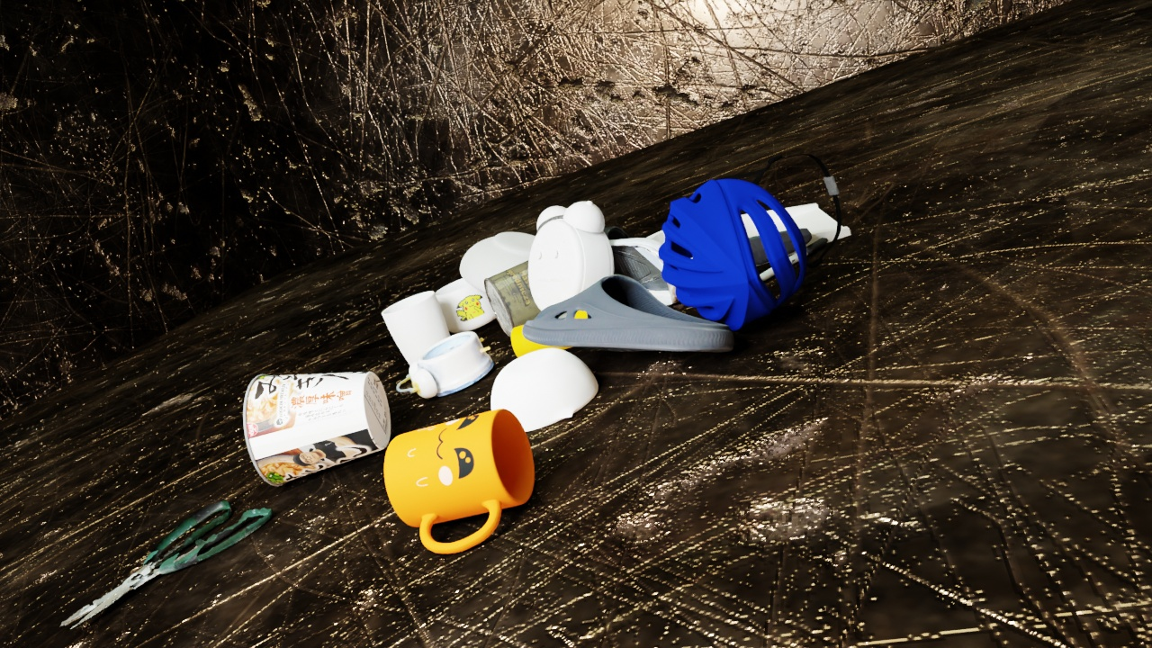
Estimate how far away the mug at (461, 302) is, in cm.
130.2
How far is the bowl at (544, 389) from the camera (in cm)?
84.2
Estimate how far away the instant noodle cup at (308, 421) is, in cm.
90.2
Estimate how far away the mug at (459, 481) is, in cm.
65.7
